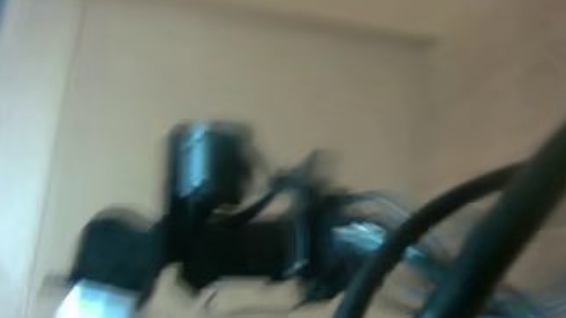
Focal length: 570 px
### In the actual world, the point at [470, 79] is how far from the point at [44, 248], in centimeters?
Close to 77.0 centimeters.

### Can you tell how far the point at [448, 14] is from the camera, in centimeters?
About 95.4 centimeters from the camera.

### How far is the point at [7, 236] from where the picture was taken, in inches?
Somewhere near 40.0 inches.

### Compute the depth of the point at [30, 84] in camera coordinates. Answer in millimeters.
It's roughly 1079 millimeters from the lens.

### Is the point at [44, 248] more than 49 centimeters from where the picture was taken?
yep

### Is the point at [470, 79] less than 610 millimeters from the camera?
nope

